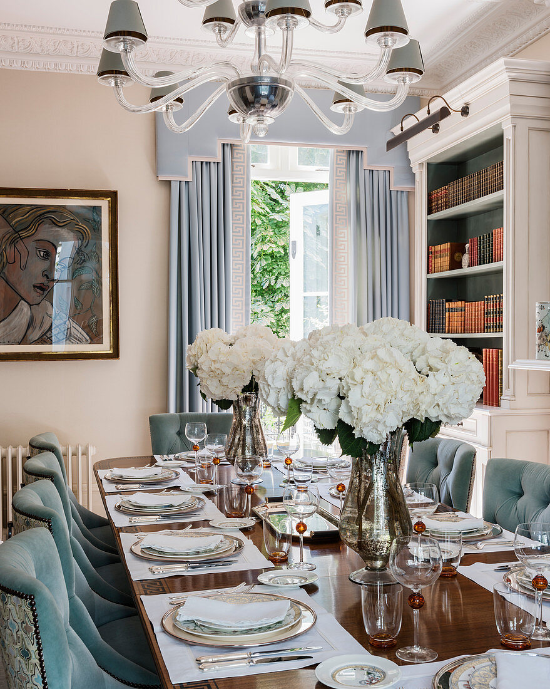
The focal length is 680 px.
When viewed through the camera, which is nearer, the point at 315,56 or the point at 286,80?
the point at 286,80

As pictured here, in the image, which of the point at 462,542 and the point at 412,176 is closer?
the point at 462,542

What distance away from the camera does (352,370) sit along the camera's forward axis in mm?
1374

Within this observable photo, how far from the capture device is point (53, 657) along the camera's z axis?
42.4 inches

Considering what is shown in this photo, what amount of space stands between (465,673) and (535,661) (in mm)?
106

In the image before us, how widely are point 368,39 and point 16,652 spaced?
184 cm

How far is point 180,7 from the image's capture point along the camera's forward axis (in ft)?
11.9

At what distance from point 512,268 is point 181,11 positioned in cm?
225

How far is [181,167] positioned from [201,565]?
315 centimetres

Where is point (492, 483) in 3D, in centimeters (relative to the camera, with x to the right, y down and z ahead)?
(74, 47, 229)

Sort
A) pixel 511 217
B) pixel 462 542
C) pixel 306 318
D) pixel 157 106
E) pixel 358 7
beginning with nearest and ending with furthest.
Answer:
pixel 462 542 < pixel 358 7 < pixel 157 106 < pixel 511 217 < pixel 306 318

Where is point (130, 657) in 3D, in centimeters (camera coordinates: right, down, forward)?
(-36, 79, 170)

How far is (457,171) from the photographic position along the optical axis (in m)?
4.53

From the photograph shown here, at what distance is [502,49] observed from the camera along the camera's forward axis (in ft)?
12.9

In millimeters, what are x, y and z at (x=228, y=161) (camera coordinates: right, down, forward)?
(-298, -1176, 4348)

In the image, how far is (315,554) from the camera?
170 cm

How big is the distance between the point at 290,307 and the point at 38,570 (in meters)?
3.63

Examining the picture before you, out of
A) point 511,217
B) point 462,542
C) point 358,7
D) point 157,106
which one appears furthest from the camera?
point 511,217

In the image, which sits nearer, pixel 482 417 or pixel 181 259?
pixel 482 417

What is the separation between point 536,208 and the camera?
3.44 meters

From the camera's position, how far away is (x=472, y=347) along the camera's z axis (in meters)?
4.38

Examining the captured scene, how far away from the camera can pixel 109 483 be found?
2496 mm

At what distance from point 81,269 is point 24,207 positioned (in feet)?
1.58
